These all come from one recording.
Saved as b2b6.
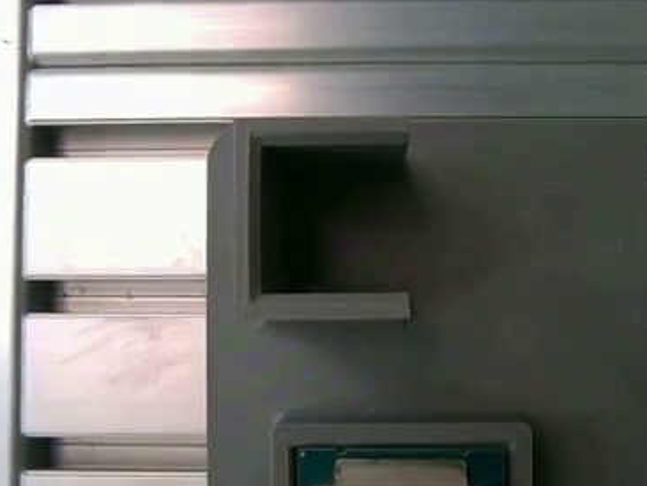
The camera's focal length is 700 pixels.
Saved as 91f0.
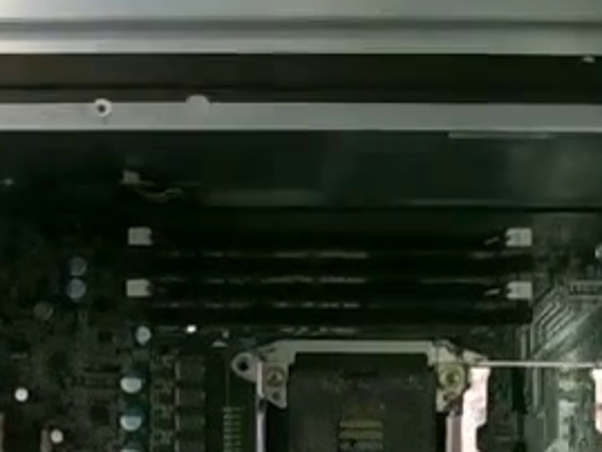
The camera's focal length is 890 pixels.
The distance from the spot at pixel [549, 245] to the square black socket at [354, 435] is 4.3 in.
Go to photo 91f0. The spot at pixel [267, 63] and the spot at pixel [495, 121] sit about 2.2 in from each other.
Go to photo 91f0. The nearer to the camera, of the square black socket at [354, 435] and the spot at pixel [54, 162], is the spot at pixel [54, 162].
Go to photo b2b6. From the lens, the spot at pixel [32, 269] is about 7.1 in away.
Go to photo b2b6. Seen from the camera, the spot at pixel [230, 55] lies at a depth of 7.2 in.
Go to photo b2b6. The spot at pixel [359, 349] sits 6.6 in from the camera.
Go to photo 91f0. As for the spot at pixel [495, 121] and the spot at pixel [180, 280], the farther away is the spot at pixel [180, 280].
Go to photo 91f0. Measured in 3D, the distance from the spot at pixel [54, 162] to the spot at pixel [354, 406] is 6.0 in.
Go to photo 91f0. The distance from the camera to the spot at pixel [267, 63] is 8.6 in.
